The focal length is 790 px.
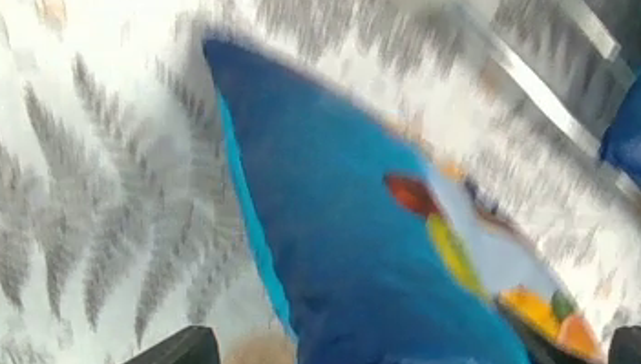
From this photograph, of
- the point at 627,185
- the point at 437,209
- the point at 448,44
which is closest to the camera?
the point at 437,209

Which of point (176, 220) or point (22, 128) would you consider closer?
point (22, 128)

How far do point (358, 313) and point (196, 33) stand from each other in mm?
161

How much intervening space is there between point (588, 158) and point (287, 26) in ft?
0.67

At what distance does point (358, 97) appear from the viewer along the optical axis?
0.35 metres

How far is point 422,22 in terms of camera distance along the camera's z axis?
377 millimetres

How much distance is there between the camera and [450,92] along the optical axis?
1.262 feet

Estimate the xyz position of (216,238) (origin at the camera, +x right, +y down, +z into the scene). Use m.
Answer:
(-0.039, 0.022, 0.313)

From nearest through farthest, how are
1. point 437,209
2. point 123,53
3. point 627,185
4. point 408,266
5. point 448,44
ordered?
1. point 408,266
2. point 437,209
3. point 123,53
4. point 448,44
5. point 627,185

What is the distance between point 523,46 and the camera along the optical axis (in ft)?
1.36

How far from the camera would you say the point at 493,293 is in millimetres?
233

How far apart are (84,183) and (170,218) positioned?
0.03 m

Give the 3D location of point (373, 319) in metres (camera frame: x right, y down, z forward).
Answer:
(0.013, 0.033, 0.189)

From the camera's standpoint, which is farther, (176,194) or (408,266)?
(176,194)

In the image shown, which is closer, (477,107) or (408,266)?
(408,266)

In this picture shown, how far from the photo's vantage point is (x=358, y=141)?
243mm

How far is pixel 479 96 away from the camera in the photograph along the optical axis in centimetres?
39.5

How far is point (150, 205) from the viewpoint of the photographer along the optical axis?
0.982ft

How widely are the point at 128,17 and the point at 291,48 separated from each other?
68 millimetres

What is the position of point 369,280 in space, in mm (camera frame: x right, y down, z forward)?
(13, 25, 198)

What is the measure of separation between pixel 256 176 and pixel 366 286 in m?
0.06

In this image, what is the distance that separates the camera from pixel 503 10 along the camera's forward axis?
408mm

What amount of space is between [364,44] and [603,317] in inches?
8.69
